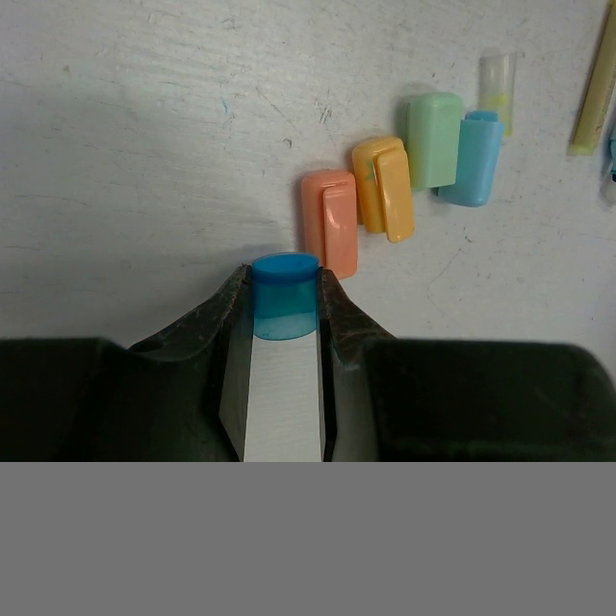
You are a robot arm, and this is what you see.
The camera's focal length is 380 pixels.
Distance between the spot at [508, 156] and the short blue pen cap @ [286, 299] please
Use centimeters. 15.2 centimeters.
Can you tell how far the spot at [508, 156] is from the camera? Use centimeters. 20.5 centimeters.
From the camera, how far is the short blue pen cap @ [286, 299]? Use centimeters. 13.7 centimeters.
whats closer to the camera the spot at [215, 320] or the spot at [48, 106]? The spot at [215, 320].
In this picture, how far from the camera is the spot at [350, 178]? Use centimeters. 15.4 centimeters.
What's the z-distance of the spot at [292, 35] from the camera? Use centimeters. 14.4 centimeters.
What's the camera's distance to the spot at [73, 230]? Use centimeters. 13.4 centimeters.
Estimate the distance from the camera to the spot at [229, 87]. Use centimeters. 14.1 centimeters.
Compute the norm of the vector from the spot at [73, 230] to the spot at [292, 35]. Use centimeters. 10.9 centimeters.
